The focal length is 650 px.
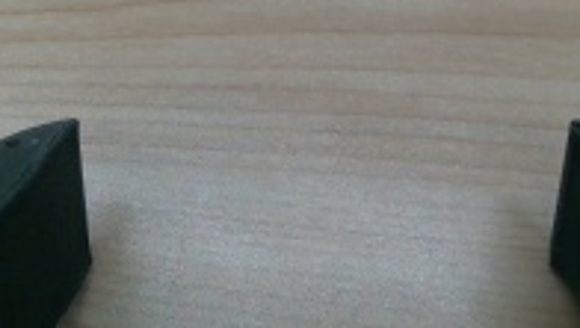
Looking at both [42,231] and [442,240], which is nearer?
[42,231]

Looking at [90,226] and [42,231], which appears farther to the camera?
[90,226]

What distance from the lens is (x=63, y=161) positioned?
0.268 feet

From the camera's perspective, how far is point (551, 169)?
0.11 meters

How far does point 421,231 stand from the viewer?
108mm

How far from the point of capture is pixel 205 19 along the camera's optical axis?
125 mm

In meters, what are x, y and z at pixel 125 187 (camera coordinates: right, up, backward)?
(-0.028, -0.004, -0.110)

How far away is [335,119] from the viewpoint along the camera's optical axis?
11.6cm

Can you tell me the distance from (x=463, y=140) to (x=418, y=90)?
0.041ft

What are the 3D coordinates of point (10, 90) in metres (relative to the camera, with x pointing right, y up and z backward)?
(-0.052, 0.014, -0.117)

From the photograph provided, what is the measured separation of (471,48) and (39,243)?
0.09 m

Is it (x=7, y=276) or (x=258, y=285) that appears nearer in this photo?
(x=7, y=276)

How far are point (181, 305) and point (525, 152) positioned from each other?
0.211 feet

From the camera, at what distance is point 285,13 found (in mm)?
126

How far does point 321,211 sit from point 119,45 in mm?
50

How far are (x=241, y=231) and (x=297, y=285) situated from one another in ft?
0.04

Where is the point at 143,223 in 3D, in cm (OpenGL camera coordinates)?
(-2.4, -1.0, -10.7)

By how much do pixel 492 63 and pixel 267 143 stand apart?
4.6cm

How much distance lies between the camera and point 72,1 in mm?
126

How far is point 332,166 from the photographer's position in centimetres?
11.2

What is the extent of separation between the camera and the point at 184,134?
11.4 centimetres
